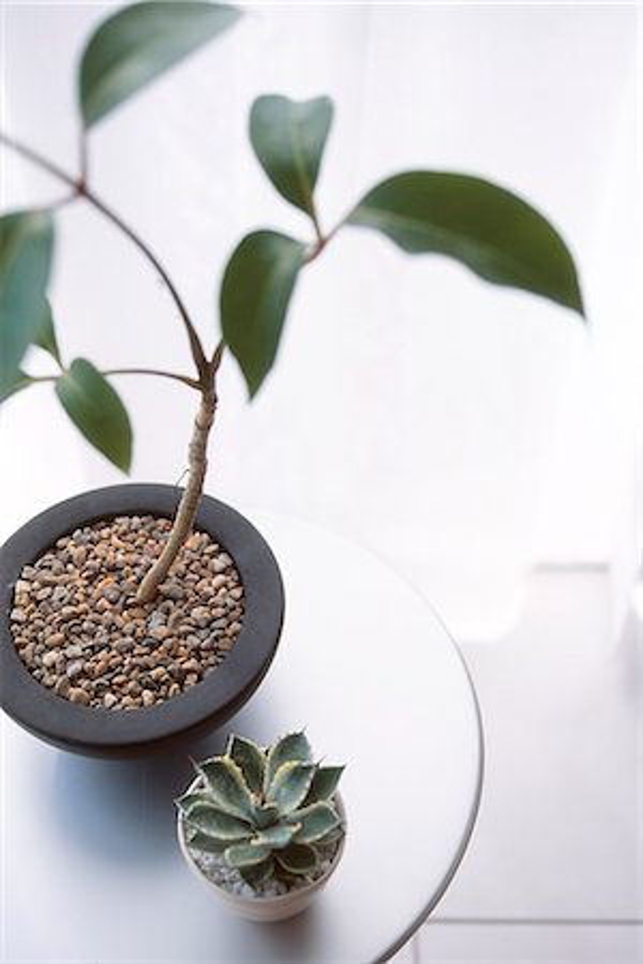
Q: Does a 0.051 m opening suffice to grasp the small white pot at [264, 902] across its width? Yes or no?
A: no
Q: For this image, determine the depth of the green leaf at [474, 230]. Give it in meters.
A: 0.729
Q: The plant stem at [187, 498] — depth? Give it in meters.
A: 0.884
